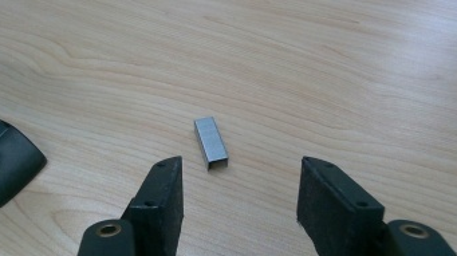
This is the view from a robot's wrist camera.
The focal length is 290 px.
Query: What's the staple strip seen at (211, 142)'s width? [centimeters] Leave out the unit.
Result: 1.3
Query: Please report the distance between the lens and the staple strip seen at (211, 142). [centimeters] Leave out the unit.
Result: 17.6
